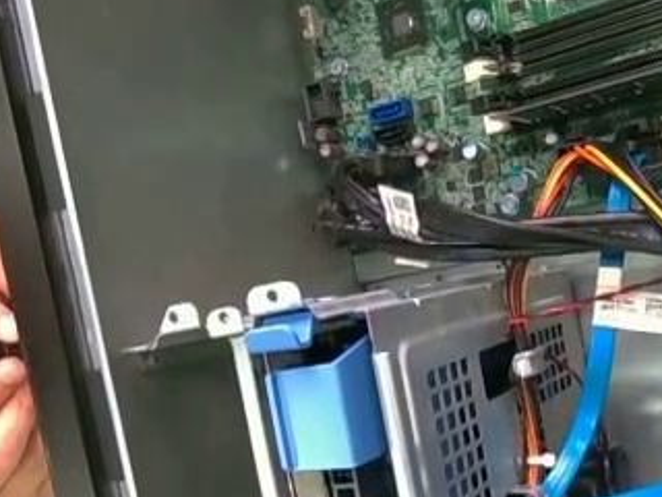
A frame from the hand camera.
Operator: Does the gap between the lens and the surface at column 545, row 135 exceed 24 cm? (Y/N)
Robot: Y.
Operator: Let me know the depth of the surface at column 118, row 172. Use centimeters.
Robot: About 26.3 cm.
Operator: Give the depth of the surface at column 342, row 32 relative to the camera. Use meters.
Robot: About 0.360 m.
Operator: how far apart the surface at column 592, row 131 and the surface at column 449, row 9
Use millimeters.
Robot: About 79 mm.
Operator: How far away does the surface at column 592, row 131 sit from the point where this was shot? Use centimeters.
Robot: About 29.1 cm.
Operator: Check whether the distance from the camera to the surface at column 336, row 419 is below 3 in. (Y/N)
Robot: N.
